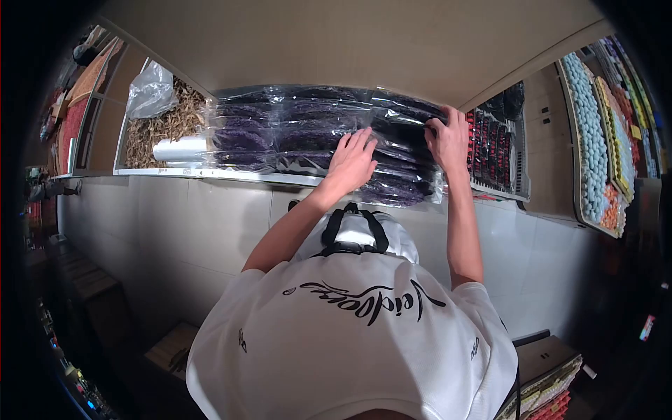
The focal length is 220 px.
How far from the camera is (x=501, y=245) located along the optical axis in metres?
1.776

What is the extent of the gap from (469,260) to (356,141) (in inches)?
13.75

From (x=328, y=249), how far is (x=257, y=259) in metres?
0.146

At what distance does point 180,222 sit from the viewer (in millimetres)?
1738

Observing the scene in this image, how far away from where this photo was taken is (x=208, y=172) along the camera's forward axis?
587 mm

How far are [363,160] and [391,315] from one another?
0.303 m

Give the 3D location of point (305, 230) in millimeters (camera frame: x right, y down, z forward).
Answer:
(-84, 12, 416)

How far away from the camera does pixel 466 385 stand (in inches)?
5.83

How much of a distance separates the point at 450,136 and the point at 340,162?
229 millimetres

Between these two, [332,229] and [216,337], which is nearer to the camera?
[216,337]

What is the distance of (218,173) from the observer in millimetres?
583

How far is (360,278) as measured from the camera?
31.6cm

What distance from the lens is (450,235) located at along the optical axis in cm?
42.6

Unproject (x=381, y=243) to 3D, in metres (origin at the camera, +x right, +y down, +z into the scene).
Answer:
(0.073, 0.042, 0.467)

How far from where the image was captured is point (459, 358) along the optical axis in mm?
174

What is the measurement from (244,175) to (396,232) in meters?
0.478

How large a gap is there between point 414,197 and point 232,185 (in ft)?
5.114

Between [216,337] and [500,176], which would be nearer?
[216,337]

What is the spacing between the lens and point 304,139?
1.645ft

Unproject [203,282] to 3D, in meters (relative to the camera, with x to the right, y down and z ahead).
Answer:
(-1.571, 0.633, 1.883)
